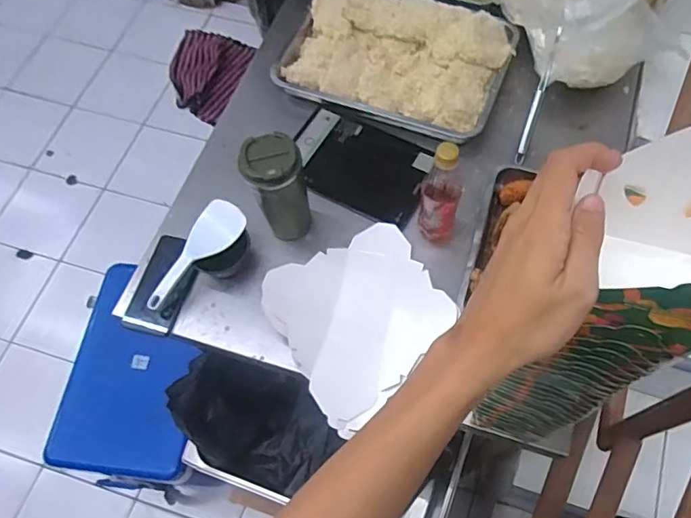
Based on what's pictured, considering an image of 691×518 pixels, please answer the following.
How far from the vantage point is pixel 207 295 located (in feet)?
2.696

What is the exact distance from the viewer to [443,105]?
897mm

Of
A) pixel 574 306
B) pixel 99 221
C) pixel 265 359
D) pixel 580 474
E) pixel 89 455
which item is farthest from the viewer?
pixel 99 221

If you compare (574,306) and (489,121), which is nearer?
(574,306)

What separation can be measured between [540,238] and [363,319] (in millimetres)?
510

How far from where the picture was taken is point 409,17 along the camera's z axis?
0.960 metres

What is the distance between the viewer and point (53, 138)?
2045 millimetres

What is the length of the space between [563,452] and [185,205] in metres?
0.703

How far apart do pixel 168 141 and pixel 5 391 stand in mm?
995

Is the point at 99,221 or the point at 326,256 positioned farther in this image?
the point at 99,221

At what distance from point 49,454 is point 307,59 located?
0.993m

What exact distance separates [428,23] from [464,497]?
3.808ft

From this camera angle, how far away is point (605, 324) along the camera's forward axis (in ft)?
1.116

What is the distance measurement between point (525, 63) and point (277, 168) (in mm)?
514

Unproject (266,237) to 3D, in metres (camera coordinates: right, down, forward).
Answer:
(-0.119, -0.029, 0.830)

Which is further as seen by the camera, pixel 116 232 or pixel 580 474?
pixel 116 232

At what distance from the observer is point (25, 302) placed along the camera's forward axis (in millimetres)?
1789

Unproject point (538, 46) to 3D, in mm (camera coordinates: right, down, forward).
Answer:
(324, -349, 889)

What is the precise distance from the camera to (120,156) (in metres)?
1.994

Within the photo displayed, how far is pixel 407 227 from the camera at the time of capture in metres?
0.854

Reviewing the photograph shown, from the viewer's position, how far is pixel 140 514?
1.443 metres

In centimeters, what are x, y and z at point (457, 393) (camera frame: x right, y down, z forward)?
(6.9, 8.3, 31.0)

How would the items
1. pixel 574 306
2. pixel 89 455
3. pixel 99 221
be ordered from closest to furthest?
pixel 574 306, pixel 89 455, pixel 99 221
